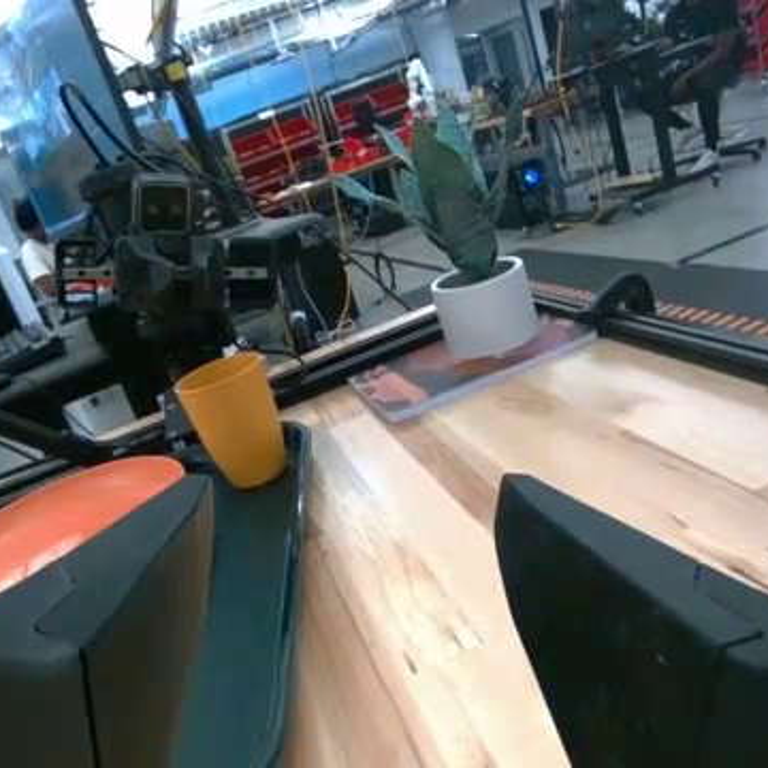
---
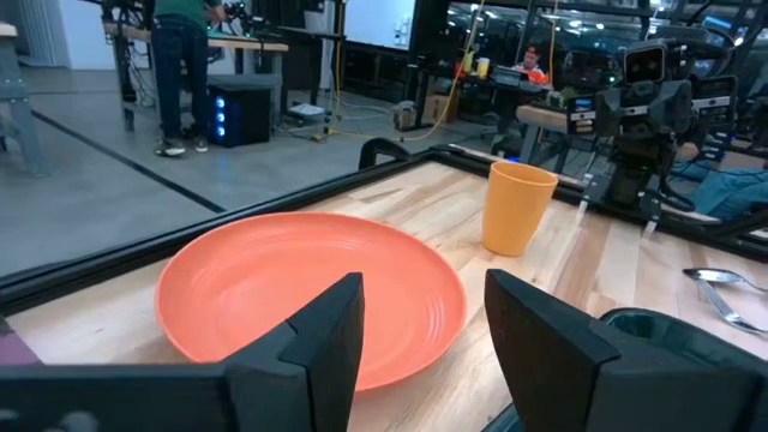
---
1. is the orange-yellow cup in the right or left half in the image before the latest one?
left
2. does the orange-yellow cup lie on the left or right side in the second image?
right
